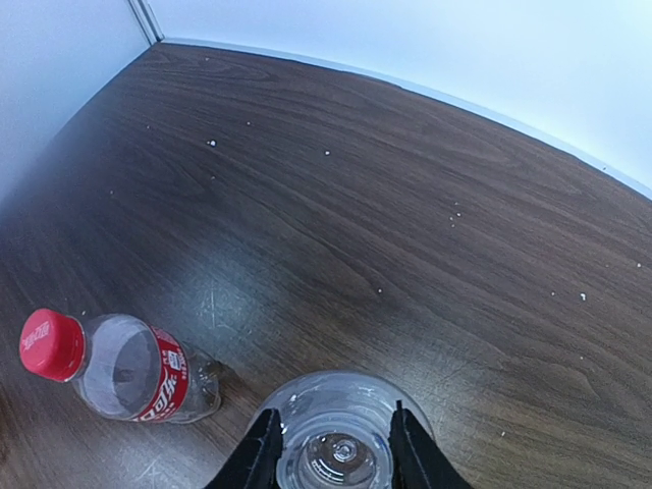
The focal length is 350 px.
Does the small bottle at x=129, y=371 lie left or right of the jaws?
left
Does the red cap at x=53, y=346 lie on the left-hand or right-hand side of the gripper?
left
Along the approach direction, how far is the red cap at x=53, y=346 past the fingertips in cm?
2
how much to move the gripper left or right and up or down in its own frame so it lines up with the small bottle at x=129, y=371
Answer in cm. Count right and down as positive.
[-10, 3]
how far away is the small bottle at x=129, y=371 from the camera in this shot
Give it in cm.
15
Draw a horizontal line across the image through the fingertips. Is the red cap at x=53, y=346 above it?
yes
